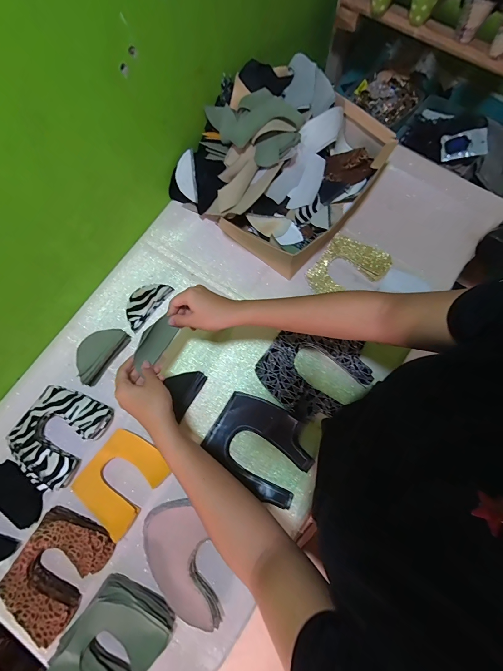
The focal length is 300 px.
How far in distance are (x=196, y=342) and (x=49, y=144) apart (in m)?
0.382

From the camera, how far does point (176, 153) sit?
624 mm

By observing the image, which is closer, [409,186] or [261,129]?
[261,129]

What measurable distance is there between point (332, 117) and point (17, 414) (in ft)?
2.809

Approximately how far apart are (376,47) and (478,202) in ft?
2.168

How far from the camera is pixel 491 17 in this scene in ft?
2.005

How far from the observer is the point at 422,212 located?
0.683 metres

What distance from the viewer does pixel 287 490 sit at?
54.7cm

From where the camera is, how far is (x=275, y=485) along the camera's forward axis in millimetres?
547

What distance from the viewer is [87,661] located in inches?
18.31

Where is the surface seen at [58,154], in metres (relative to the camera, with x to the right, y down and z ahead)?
(-0.291, -0.273, 0.457)

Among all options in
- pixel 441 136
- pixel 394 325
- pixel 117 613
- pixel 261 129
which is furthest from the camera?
pixel 441 136

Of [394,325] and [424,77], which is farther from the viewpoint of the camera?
[424,77]

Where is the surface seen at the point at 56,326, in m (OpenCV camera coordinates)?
(-0.393, -0.019, 0.608)

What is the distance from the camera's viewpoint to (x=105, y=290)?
2.116ft

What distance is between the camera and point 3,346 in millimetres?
531

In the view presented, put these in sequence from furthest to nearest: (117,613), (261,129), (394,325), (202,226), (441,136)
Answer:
(441,136)
(202,226)
(261,129)
(117,613)
(394,325)

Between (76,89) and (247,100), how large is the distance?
1.000ft

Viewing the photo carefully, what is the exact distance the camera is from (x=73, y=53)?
1.330 feet

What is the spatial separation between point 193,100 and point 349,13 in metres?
0.445

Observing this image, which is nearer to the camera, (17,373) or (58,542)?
(58,542)

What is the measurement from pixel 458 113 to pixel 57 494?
131.2 cm

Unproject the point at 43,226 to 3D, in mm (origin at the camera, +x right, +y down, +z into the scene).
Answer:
(-328, -172, 478)
